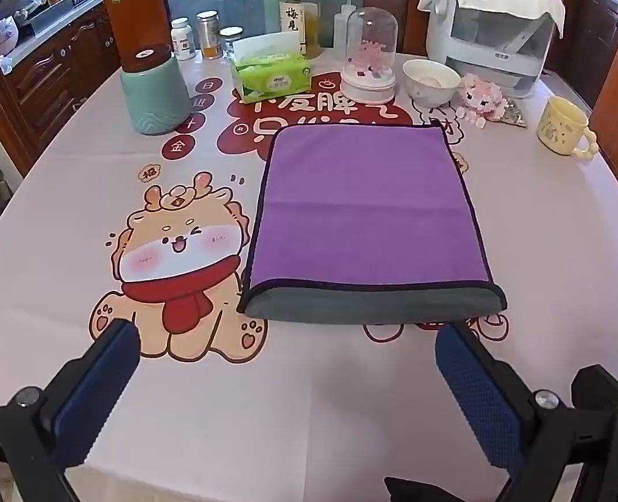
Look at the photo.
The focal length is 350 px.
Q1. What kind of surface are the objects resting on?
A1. They are on a table covered with a pale tablecloth printed with cartoon animal art and red designs.

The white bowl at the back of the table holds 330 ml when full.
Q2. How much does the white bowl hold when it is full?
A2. The white bowl holds 330 ml when full.

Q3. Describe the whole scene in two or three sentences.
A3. A purple cloth with dark edging lies spread out in the middle of a table, with one end showing a grey underside. Along the back of the table are a green jar, small bottles, a green pack of tissues, a clear dome with a pink figure, a white bowl, a pink plush toy and a yellow mug. Two dark gripper fingers reach in from the lower left and lower right.

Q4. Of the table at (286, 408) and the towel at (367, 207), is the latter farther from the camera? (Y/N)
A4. Y

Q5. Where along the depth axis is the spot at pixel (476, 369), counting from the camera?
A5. 8.8 cm

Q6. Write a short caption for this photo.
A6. A robot's gripper fingers frame a purple cloth laid out on a cartoon-print tablecloth.

